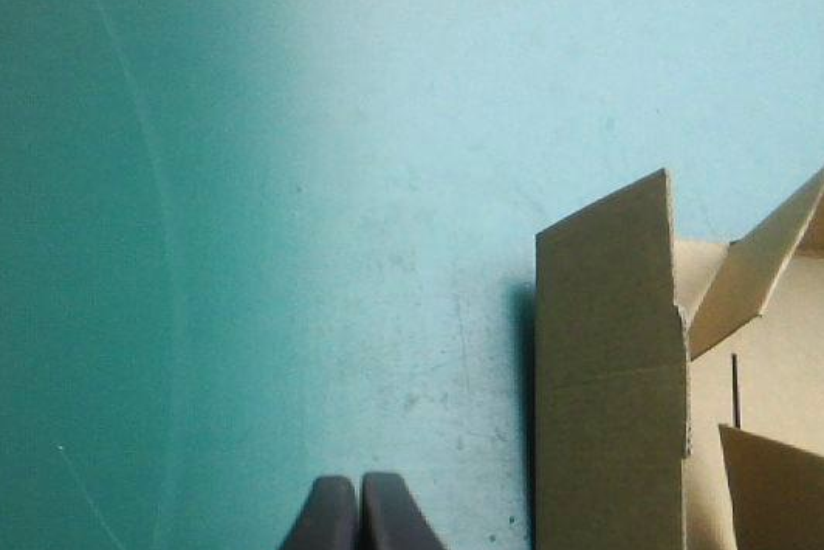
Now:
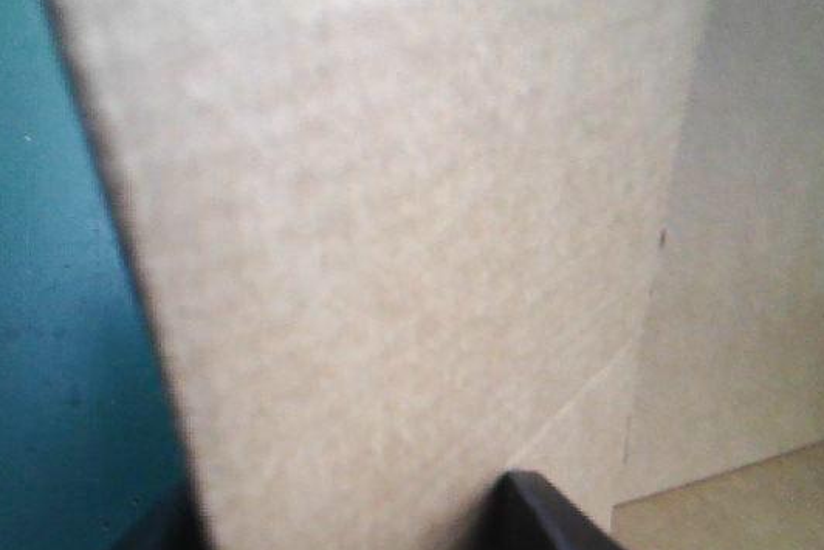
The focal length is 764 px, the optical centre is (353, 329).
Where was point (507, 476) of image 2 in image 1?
on the gripper
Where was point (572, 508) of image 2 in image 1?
on the gripper
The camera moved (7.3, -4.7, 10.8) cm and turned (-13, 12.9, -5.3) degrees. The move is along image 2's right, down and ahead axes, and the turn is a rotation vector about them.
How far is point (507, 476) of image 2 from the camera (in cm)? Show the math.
Same point in image 1: it moves with the camera, so can't triangulate
Estimated depth ≈ 11.6 cm
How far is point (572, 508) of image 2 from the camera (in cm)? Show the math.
Same point in image 1: it moves with the camera, so can't triangulate
Estimated depth ≈ 10.2 cm
